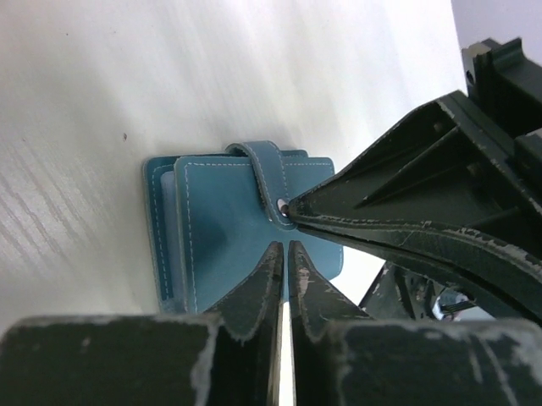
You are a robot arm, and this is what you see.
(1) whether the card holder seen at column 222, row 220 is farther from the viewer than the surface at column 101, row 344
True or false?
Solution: True
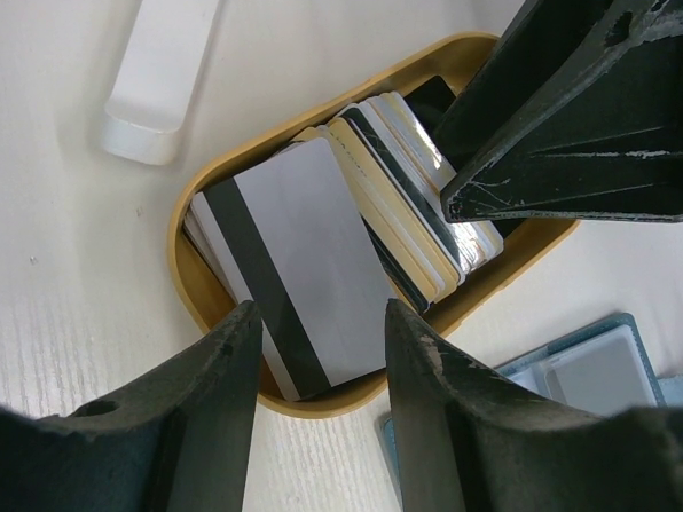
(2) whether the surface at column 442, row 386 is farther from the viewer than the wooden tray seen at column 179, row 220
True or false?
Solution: False
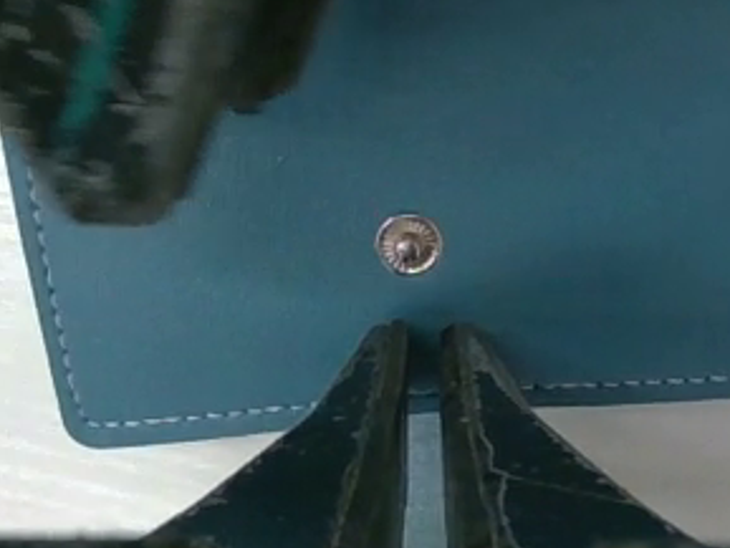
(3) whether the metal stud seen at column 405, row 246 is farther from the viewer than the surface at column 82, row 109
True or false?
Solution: True
